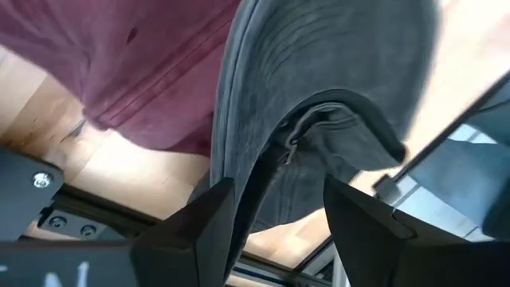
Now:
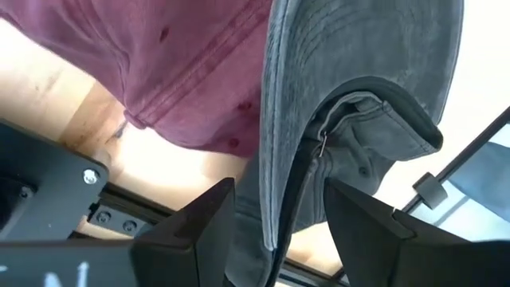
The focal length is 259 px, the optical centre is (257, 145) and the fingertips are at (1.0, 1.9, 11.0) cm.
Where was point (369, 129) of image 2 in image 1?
[339, 138]
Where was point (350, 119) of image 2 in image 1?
[321, 127]
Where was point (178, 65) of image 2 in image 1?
[146, 66]
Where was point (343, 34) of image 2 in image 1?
[317, 47]
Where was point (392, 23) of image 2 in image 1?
[369, 40]
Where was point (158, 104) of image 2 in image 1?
[122, 106]
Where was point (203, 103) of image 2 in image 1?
[173, 107]
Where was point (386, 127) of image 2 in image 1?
[355, 139]
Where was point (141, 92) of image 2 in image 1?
[103, 93]
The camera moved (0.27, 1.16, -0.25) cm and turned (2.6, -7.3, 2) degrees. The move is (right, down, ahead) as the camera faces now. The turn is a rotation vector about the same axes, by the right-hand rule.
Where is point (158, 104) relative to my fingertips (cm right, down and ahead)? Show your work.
Match in image 1: (122, 106)
Lens distortion: small
Corrected for the turn = (122, 106) rotated by (-2.6, 7.3, -2) degrees = (161, 124)
Shift in y = 124 - 104 = 20 px
Pixels from centre = 124 - 145 = -21 px
Depth = (focal length * move down - pixels from centre * move ahead) / shift = (259 * 1.16 - (-21) * (-0.25)) / 20 = (300.44 - 5.25) / 20 = 295.19 / 20 = 14.8 cm
Right of the camera = (x - centre x) * depth / focal length = (158 - 257) * 14.8 / 259 = -5.7 cm
Down from the camera = (y - centre y) * depth / focal length = (104 - 145) * 14.8 / 259 = -2.3 cm
From the fingertips = (right, down, depth) - fingertips = (-5.7, -2.3, 14.8) - (1.0, 1.9, 11.0) = (-6.7, -4.2, 3.8) cm
Is that point where the fingertips would close? no
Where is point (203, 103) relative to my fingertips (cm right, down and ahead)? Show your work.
Match in image 1: (173, 107)
Lens distortion: small
Corrected for the turn = (173, 107) rotated by (-2.6, 7.3, -2) degrees = (208, 122)
Shift in y = 122 - 103 = 19 px
Pixels from centre = 122 - 145 = -23 px
Depth = (focal length * move down - pixels from centre * move ahead) / shift = (259 * 1.16 - (-23) * (-0.25)) / 19 = (300.44 - 5.75) / 19 = 294.69 / 19 = 15.5 cm
Right of the camera = (x - centre x) * depth / focal length = (203 - 257) * 15.5 / 259 = -3.2 cm
Down from the camera = (y - centre y) * depth / focal length = (103 - 145) * 15.5 / 259 = -2.5 cm
From the fingertips = (right, down, depth) - fingertips = (-3.2, -2.5, 15.5) - (1.0, 1.9, 11.0) = (-4.2, -4.4, 4.5) cm
Is that point where the fingertips would close? no
